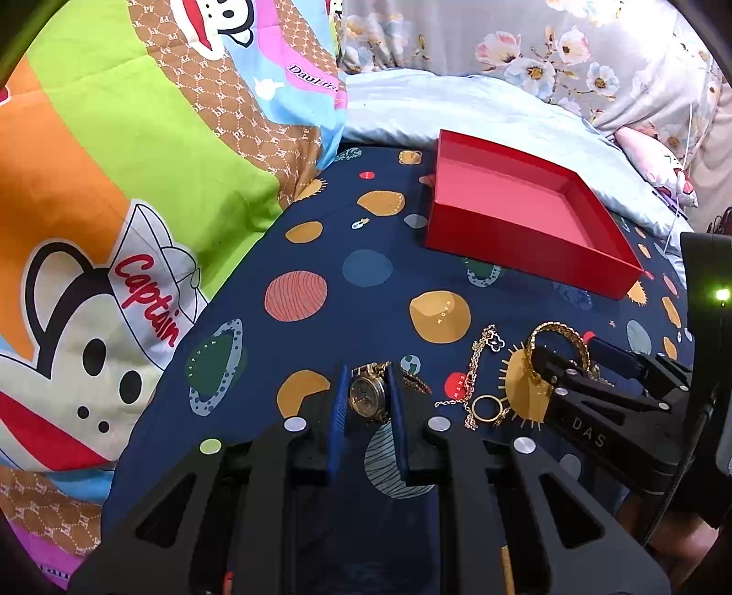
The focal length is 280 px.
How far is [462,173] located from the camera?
36.4 cm

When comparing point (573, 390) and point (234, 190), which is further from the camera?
point (234, 190)

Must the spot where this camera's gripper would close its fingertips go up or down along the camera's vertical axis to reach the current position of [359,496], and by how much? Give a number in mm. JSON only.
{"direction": "down", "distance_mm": 72}

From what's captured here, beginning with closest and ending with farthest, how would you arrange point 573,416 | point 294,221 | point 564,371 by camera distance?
point 573,416 → point 564,371 → point 294,221

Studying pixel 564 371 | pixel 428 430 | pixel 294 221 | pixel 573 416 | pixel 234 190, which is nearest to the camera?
pixel 428 430

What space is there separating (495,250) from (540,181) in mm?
269

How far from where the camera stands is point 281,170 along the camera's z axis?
285 millimetres

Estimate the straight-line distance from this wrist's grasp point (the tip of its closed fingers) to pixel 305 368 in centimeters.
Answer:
5.8

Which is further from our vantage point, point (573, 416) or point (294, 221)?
point (294, 221)

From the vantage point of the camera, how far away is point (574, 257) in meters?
0.207

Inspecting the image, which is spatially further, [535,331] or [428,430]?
[535,331]

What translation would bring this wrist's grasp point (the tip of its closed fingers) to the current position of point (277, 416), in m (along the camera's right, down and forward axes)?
(-0.053, 0.036, 0.020)

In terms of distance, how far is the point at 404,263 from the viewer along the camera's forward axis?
0.238 meters

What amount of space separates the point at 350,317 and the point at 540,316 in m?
0.160

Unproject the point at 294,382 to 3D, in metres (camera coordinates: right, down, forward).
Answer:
(-0.045, 0.053, 0.166)

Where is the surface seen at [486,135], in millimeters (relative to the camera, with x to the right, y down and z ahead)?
(217, -292, 415)

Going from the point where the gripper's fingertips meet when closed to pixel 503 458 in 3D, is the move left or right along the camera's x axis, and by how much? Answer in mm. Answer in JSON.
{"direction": "right", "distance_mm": 37}

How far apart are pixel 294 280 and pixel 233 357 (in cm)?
7.9

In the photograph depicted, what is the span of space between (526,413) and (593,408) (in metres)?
0.070

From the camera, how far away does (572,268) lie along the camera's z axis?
0.217 m

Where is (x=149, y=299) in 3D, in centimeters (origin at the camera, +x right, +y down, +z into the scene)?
(-15.5, 0.1, 15.7)

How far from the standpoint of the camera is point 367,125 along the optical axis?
1.271 feet

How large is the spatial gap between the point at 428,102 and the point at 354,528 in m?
0.722

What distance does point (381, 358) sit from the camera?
181 millimetres

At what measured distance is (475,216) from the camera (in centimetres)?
20.8

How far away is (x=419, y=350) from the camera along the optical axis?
186mm

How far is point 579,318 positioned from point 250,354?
0.913ft
